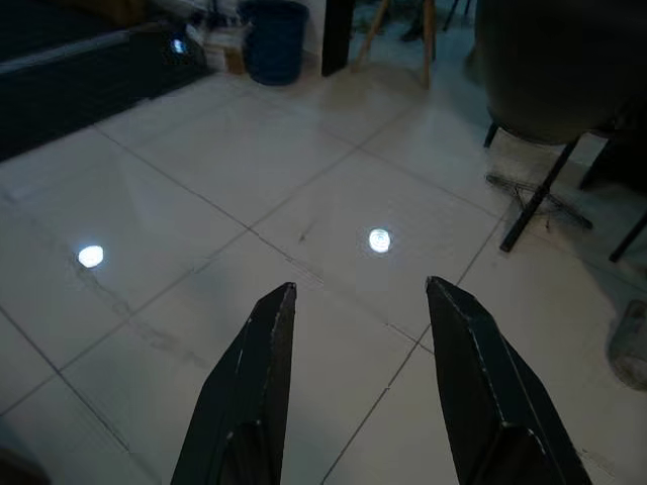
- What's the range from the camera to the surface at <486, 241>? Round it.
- 119 centimeters
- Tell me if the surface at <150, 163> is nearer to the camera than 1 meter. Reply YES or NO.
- NO
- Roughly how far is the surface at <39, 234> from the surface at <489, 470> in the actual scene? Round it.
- 125 centimeters
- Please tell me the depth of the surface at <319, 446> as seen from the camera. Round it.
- 80 centimeters
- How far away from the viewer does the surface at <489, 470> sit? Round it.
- 7 centimeters
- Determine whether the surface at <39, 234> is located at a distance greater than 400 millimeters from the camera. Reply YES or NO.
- YES
